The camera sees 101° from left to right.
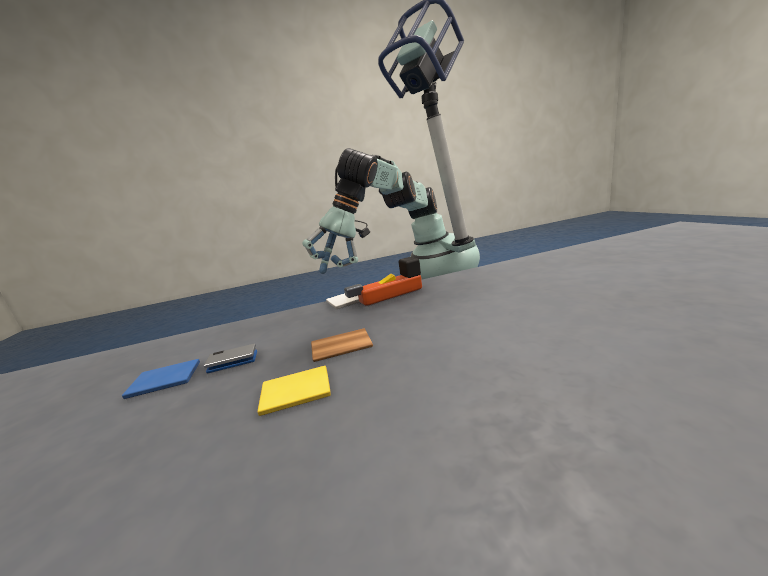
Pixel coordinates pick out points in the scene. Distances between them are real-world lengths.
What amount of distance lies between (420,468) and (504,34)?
21.178 ft

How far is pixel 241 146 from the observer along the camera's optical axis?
4.447 meters

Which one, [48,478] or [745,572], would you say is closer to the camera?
[745,572]

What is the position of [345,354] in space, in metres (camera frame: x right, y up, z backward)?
(-0.081, -0.141, -0.667)

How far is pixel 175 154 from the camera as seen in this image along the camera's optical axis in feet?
14.032

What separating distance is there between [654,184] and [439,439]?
711.1 cm

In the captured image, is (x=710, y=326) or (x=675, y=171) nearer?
(x=710, y=326)

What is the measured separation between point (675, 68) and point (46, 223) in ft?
30.330

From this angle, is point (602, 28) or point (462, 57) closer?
point (462, 57)

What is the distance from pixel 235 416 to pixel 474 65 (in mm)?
6005

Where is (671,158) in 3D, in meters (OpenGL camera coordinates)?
(4.675, 2.106, -5.130)

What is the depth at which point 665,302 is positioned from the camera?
0.676m

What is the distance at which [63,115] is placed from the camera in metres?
3.882

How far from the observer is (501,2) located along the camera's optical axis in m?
4.801

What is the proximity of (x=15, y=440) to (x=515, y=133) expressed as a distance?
6.376 meters

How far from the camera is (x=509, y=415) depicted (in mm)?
438

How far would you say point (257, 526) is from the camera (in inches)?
13.42

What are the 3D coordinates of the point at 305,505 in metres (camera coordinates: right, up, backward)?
(-0.089, -0.245, -0.356)

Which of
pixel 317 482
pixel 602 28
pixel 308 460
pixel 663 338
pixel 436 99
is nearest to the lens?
pixel 317 482

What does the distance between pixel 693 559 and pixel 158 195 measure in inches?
216.87

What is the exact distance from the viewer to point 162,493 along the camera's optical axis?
40.0 centimetres

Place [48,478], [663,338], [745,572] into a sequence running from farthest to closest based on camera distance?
[663,338] > [48,478] > [745,572]

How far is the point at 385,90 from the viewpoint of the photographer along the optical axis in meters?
4.722
